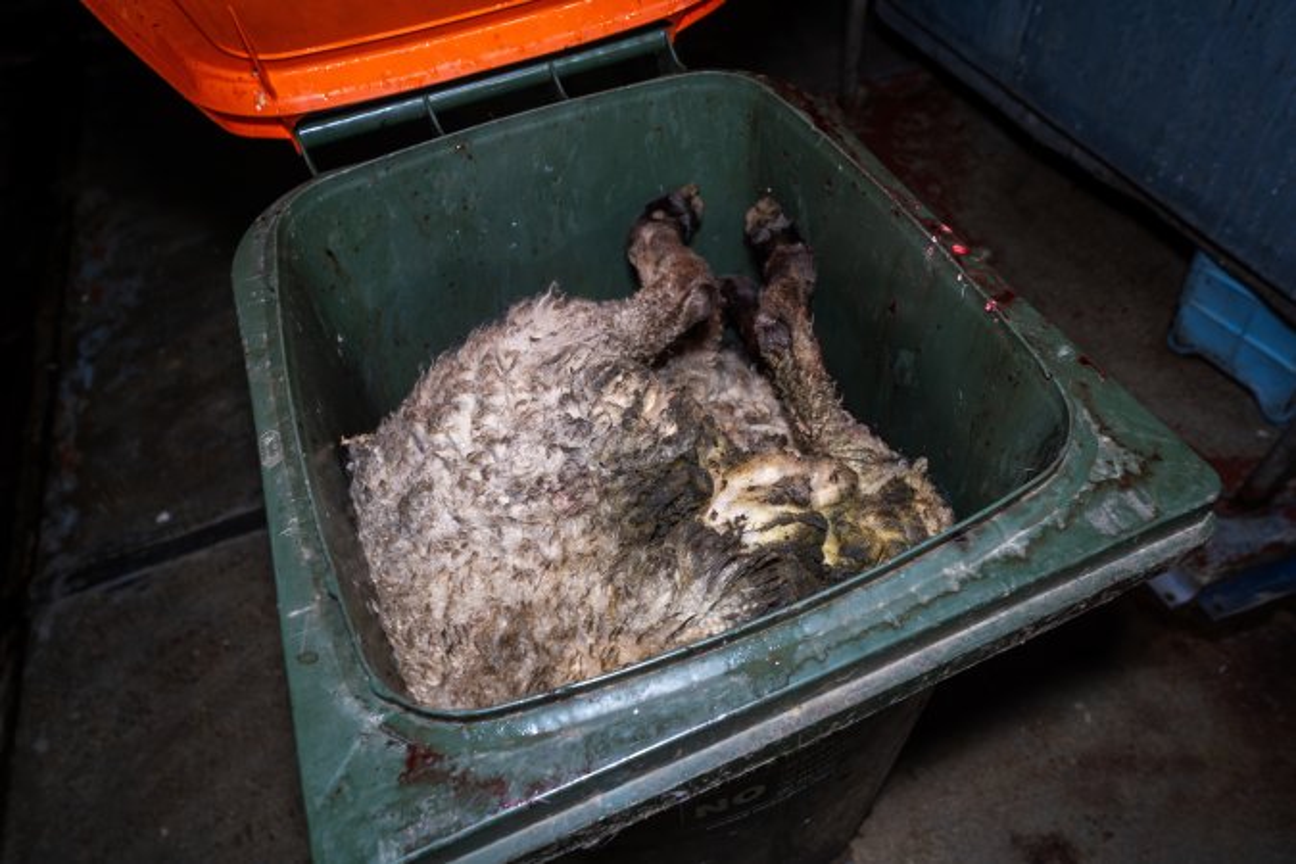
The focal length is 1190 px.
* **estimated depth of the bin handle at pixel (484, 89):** 977mm
